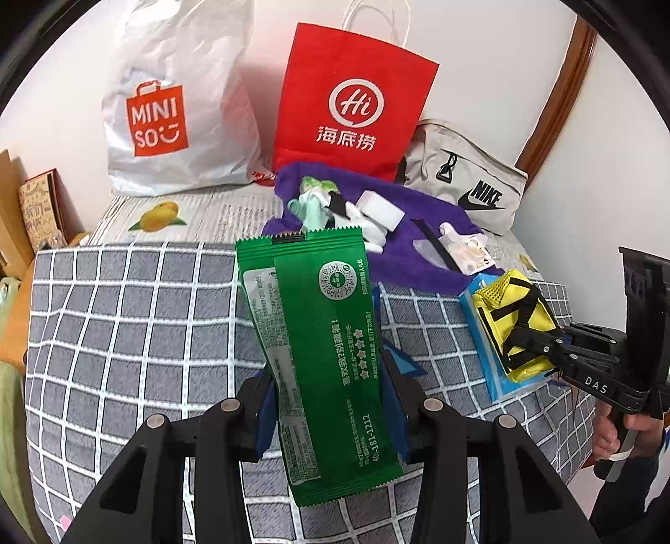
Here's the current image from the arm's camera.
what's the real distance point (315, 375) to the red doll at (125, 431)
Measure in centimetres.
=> not found
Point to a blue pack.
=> (488, 364)
